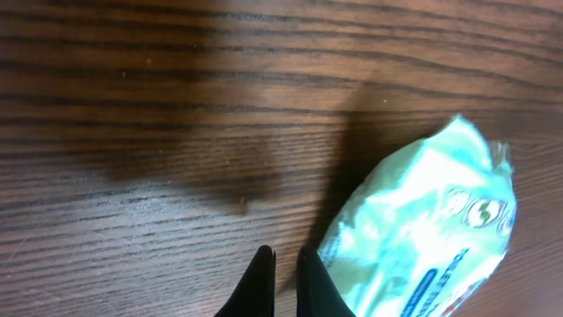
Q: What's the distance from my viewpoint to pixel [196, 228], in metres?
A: Its depth is about 0.102 metres.
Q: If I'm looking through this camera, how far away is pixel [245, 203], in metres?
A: Around 0.104 metres.
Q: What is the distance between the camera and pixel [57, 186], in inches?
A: I'd estimate 3.1 inches.
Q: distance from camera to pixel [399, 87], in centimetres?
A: It's roughly 10.2 centimetres from the lens.
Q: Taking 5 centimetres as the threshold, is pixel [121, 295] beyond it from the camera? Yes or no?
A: Yes
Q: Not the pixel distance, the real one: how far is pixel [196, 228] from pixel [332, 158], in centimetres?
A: Approximately 5.6 centimetres.
